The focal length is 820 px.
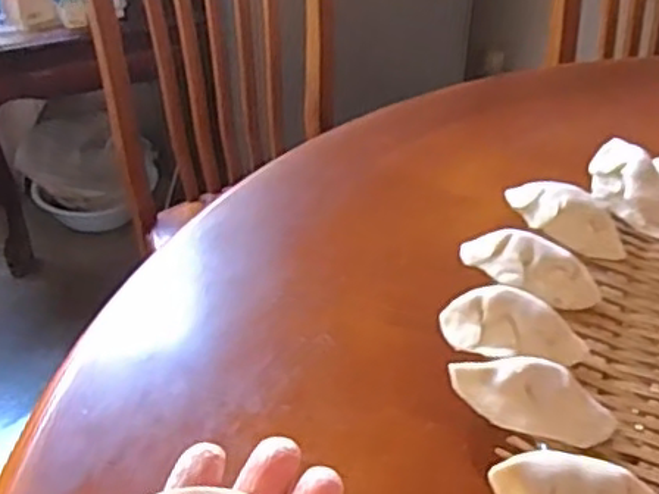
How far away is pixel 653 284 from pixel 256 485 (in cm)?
34.7

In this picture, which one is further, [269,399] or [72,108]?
[72,108]

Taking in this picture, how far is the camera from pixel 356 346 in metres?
0.529

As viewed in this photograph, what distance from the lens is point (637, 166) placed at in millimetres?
545

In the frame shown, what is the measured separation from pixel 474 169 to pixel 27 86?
5.301ft

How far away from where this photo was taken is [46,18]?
1679 mm

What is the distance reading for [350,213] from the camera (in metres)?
0.663

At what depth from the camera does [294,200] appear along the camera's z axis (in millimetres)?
684

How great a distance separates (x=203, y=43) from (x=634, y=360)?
3.347 feet

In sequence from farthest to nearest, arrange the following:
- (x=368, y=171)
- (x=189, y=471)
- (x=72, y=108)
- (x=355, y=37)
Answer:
(x=72, y=108), (x=355, y=37), (x=368, y=171), (x=189, y=471)

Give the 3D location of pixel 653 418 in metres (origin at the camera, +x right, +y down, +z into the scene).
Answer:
(0.159, 0.084, 0.402)

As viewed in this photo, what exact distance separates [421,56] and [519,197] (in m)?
1.512

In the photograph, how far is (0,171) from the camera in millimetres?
1816

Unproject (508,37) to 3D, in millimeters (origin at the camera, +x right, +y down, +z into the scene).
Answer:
(429, -503, 1969)

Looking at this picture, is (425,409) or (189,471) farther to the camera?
(425,409)

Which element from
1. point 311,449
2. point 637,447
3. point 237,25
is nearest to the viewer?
point 637,447

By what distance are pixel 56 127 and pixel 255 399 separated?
5.759 feet

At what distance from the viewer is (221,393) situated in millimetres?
499

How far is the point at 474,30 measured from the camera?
6.413ft

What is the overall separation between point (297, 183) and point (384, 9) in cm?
129.5

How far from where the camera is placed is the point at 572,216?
0.508 m

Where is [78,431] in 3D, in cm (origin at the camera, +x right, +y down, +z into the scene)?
(-14.4, 10.6, 46.8)
